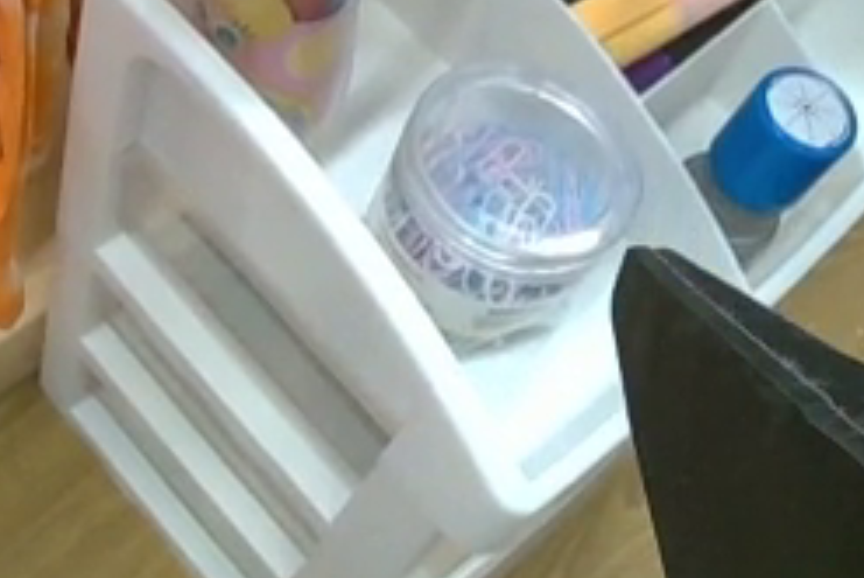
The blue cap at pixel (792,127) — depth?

About 13.4 inches.

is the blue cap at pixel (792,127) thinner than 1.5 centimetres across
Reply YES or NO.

NO.

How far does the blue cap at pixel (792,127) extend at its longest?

About 1.5 inches.

